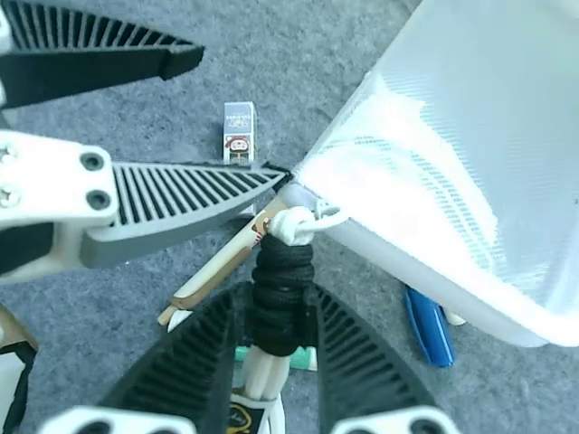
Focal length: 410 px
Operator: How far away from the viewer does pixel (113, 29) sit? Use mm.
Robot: 132 millimetres
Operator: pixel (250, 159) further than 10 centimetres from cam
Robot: yes
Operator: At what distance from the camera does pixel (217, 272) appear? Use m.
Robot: 0.205 metres
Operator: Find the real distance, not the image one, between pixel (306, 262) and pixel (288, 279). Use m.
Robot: 0.007 metres
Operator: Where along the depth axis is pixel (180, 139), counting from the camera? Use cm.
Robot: 22.7 centimetres
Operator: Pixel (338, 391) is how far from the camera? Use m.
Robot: 0.084 metres
